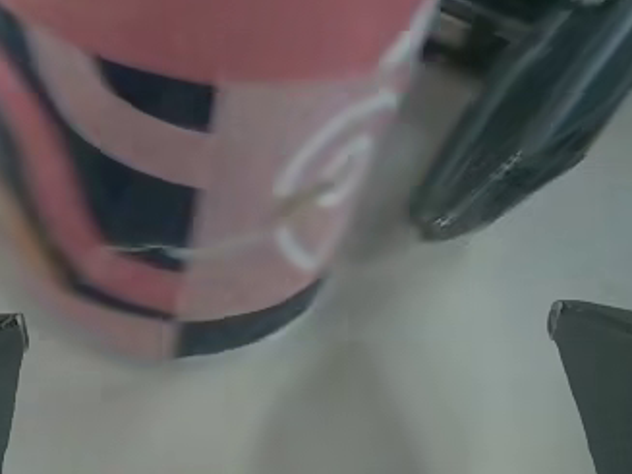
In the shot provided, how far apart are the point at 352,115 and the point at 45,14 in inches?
1.64

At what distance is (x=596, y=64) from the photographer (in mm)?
164

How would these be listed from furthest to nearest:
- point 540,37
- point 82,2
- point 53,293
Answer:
point 540,37, point 53,293, point 82,2

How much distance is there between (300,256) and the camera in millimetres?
124

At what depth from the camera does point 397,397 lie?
0.471 feet

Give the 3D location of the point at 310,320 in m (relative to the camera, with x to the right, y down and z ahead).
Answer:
(-0.001, 0.017, 0.152)

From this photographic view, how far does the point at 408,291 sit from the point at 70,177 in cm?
8.2

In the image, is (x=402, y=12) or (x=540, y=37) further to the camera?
(x=540, y=37)

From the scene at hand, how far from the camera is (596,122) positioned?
164 millimetres

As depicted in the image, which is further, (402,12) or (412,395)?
(412,395)

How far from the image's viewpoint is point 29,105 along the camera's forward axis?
0.334 feet

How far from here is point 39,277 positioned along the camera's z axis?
0.414 feet

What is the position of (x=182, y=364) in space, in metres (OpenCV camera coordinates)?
(-0.024, 0.023, 0.137)

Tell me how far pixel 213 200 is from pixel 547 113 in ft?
0.264

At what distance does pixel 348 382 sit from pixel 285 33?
0.244 feet

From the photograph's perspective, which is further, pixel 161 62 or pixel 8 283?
pixel 8 283

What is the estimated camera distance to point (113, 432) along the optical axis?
12.2 centimetres

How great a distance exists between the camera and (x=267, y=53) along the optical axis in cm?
9.1

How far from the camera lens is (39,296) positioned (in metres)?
0.138

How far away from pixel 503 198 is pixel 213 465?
78mm

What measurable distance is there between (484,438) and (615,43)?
85 mm

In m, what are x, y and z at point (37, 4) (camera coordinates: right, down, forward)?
(-0.033, -0.028, 0.090)

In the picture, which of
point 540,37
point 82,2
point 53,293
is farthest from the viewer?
point 540,37
